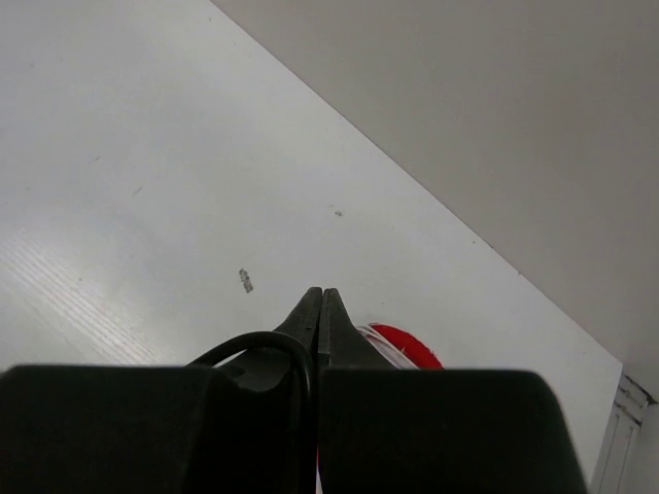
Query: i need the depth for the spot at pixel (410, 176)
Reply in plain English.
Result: The spot at pixel (410, 176) has a depth from the camera of 65.6 cm.
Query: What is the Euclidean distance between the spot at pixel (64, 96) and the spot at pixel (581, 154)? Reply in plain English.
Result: The Euclidean distance from the spot at pixel (64, 96) to the spot at pixel (581, 154) measures 63.8 cm.
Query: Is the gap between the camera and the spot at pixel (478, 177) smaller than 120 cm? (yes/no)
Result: yes
